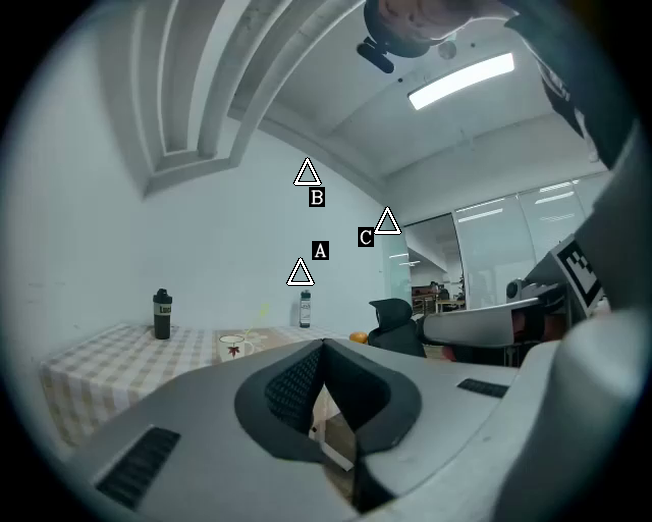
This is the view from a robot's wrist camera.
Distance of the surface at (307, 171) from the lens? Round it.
140 centimeters.
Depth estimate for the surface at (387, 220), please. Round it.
239 centimeters.
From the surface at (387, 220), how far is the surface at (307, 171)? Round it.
155 centimeters.
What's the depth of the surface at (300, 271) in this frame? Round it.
119 centimeters.
